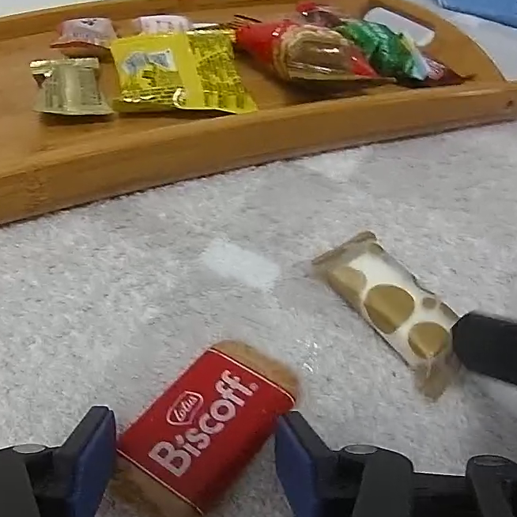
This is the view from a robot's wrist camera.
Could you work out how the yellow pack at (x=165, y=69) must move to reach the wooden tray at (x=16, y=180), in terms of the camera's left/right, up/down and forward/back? Left by 55 millimeters, down by 78 millimeters, back by 87 millimeters
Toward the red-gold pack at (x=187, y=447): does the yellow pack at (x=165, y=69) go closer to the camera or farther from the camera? Closer
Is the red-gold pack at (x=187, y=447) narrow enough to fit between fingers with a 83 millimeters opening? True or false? True
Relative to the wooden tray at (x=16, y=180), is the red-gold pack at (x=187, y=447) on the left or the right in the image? Right
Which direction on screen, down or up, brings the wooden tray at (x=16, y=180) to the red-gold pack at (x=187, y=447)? Down
